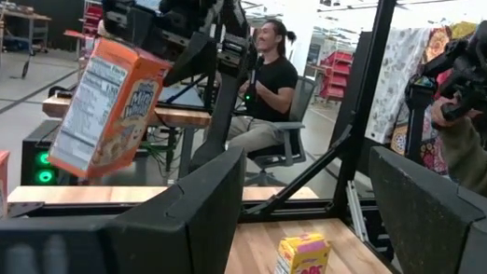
Query: If I add a logo on one half, which half keeps it off the orange box @ 96,143, left or right?
Result: right
Query: To push the orange box @ 96,143 off the farther of the photo's left and right edges, which side of it do I poke, left or right?
Result: left
